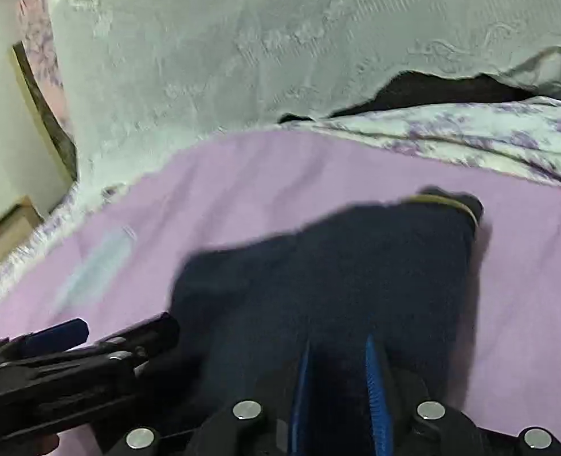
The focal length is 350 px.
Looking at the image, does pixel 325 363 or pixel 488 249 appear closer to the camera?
pixel 325 363

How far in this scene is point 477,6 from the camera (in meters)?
0.335

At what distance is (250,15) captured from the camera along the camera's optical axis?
51.8cm

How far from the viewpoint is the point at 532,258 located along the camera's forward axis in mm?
172

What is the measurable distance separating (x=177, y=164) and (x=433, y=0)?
0.481 metres

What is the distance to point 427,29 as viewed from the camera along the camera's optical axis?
1.306 ft

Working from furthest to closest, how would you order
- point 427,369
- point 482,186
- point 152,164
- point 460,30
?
point 152,164 > point 460,30 > point 482,186 > point 427,369

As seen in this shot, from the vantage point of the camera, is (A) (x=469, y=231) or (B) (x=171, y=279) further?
(B) (x=171, y=279)

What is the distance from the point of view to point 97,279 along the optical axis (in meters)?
0.371

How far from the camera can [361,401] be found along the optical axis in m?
0.121

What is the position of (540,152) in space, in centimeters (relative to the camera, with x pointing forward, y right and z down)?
(23.0, 21.0, -6.8)

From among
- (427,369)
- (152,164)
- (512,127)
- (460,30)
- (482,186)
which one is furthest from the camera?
(152,164)

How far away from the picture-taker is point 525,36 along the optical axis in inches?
12.36

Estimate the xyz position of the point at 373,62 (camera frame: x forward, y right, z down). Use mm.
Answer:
(472, 128, -249)

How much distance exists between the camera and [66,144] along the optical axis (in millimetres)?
1397

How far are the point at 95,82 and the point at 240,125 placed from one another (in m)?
0.449

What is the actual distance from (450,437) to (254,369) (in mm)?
105

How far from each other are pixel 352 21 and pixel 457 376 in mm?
488

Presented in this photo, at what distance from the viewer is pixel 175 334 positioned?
17.2 centimetres

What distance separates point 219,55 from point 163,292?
480 millimetres

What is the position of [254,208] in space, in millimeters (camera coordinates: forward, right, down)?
(357, -27, -20)

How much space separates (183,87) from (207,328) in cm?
61.5
